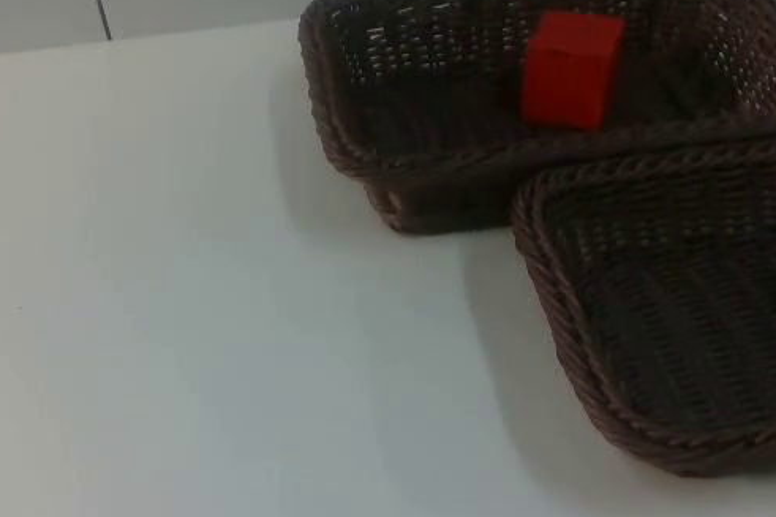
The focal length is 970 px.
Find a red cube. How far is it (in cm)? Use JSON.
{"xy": [572, 51], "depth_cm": 55.8}
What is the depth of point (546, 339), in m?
0.514
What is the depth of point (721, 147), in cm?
50.9
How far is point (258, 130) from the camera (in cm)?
64.8
